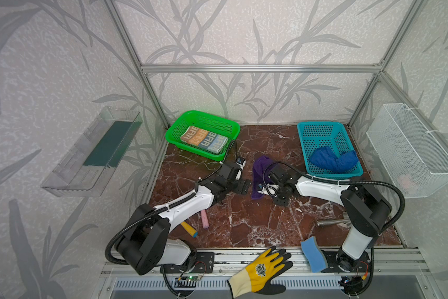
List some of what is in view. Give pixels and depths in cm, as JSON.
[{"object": "purple pink toy rake", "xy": [206, 224], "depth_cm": 83.2}, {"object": "blue sponge", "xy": [316, 257], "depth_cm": 71.9}, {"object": "yellow black work glove", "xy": [258, 277], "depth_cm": 70.0}, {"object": "green circuit board", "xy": [181, 282], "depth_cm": 73.5}, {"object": "white wire basket", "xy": [418, 159], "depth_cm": 63.4}]
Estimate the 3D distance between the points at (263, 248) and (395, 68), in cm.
101.4
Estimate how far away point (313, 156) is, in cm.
107.1
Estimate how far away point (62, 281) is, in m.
0.59
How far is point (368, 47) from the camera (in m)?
0.91
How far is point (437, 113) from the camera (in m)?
0.71
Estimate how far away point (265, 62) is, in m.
0.97
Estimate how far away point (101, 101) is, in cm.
74.0
